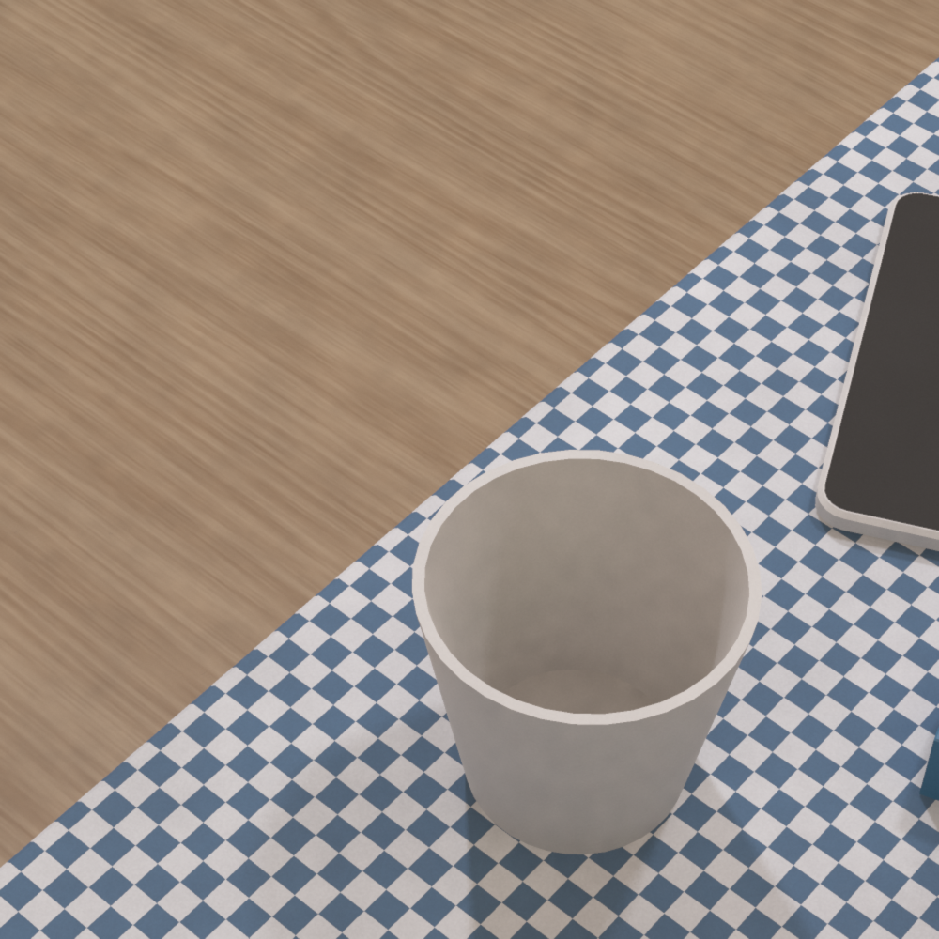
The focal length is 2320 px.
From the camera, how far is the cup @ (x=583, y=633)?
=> Approximately 63.3 centimeters.
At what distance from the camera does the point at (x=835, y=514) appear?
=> Approximately 67.5 centimeters.
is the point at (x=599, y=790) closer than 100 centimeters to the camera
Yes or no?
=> Yes.
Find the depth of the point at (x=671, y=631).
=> Approximately 61.6 centimeters.
